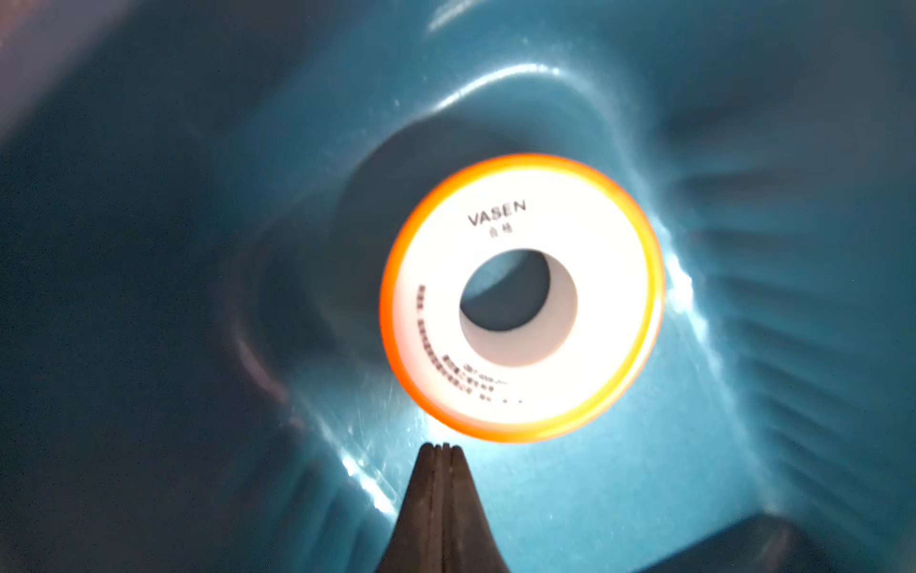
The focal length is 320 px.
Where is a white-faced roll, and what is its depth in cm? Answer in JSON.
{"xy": [520, 385], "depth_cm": 8.3}
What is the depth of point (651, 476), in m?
0.123
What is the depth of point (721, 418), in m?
0.117
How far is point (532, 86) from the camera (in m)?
0.087
